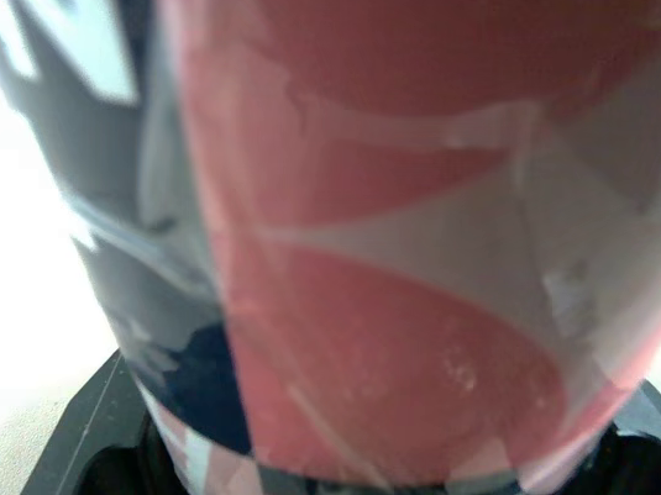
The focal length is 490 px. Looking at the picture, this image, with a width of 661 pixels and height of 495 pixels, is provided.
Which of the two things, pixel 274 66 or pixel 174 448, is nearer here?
pixel 274 66

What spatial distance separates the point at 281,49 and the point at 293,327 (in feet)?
0.09

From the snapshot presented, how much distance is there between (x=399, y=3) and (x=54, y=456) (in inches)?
2.51

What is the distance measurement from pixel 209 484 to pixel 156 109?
47 mm

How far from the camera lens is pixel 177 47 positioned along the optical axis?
4.0 cm

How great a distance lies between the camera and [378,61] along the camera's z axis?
0.04 m

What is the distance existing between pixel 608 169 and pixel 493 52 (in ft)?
0.06

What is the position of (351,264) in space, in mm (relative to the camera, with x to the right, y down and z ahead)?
(2, 2, 47)

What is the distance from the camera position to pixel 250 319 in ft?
0.17

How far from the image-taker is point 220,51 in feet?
0.13

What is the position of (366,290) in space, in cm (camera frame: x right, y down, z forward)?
(0.4, 0.4, 4.8)

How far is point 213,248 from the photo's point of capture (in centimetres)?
4.8

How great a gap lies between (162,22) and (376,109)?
0.75 inches

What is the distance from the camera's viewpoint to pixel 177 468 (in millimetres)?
65

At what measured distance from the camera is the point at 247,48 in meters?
0.04

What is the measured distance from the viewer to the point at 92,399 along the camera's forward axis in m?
0.07

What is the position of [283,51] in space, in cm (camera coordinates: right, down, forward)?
(-0.4, -1.6, 3.9)

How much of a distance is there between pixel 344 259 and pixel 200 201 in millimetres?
15

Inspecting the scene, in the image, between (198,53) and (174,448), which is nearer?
(198,53)

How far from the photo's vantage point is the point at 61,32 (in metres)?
0.04
